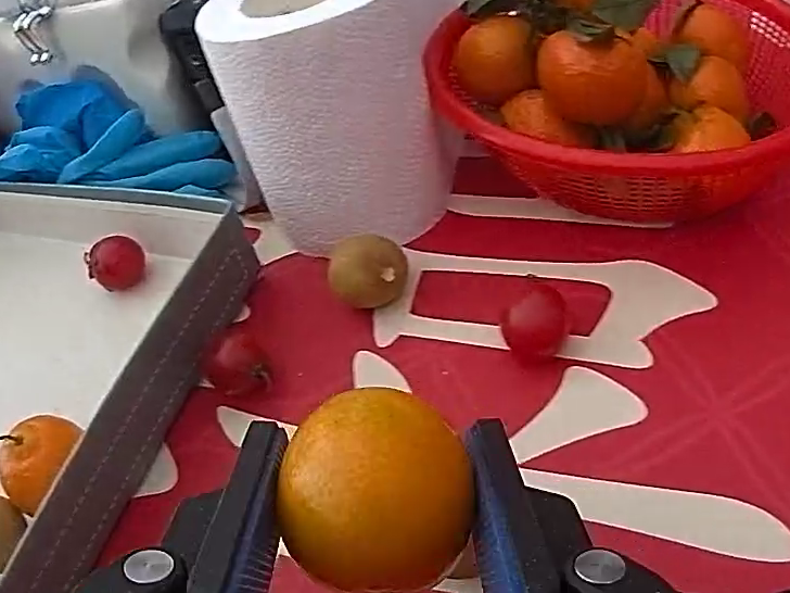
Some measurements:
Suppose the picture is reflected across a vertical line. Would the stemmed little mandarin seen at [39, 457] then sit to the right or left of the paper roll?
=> right
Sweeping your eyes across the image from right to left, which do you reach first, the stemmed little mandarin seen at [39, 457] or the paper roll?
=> the paper roll
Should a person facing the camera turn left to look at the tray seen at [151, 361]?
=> no
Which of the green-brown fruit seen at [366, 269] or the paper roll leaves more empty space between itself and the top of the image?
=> the green-brown fruit
